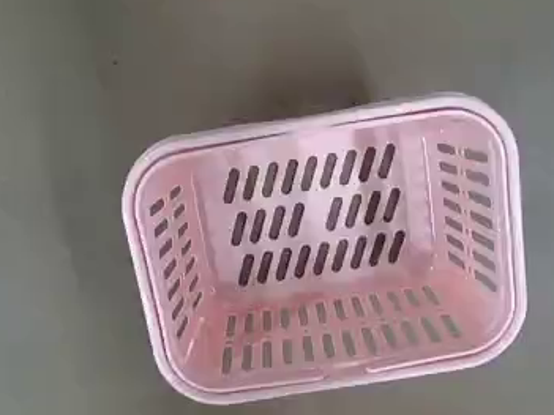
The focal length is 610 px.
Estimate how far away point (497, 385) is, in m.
0.620
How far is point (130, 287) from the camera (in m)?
0.598
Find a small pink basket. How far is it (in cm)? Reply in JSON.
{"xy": [333, 250], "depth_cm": 58.7}
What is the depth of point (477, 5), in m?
0.534
